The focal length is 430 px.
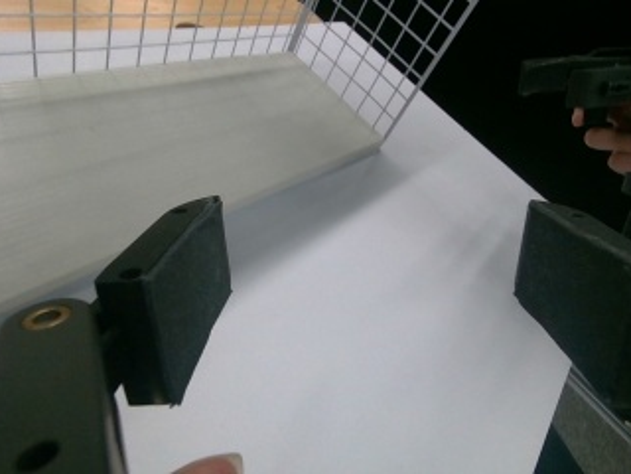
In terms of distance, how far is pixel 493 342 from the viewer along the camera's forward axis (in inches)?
13.79

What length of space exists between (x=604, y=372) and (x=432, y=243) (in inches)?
12.96

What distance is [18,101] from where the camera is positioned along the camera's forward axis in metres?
0.290

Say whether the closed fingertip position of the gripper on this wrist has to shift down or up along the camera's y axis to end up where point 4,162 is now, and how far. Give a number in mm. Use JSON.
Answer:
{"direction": "up", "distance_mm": 45}

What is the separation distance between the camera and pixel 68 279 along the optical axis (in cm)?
23.5

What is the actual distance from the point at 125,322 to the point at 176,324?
1.0 cm

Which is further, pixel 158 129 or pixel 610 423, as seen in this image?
pixel 610 423

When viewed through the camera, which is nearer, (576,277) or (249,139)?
(576,277)

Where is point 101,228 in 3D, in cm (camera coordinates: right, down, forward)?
(-12.4, -0.5, 25.8)

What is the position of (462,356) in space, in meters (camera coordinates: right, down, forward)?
(0.115, 0.093, 0.327)

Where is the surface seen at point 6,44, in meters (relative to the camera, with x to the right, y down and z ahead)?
(-0.228, -0.143, 0.332)

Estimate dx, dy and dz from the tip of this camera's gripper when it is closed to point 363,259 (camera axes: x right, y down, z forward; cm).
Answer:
(2.2, 1.7, 23.9)

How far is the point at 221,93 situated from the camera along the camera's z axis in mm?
383

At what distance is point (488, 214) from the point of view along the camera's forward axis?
47.6 centimetres

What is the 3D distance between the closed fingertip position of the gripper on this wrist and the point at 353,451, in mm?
184

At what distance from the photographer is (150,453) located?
209 millimetres

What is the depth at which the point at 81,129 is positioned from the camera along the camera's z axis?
0.296 meters

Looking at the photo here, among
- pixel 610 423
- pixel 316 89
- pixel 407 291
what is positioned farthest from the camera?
pixel 610 423

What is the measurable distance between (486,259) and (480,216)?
6.7 cm

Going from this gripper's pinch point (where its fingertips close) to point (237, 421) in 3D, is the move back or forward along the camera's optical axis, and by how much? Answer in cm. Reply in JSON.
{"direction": "forward", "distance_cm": 12.2}

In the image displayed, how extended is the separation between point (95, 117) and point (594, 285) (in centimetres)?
32.2

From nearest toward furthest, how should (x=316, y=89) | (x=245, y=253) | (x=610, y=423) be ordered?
(x=245, y=253), (x=316, y=89), (x=610, y=423)

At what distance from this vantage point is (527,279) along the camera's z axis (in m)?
0.099

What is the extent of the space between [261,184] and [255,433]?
0.178 metres

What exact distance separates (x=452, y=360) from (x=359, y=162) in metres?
0.212

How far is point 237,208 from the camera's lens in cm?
32.0
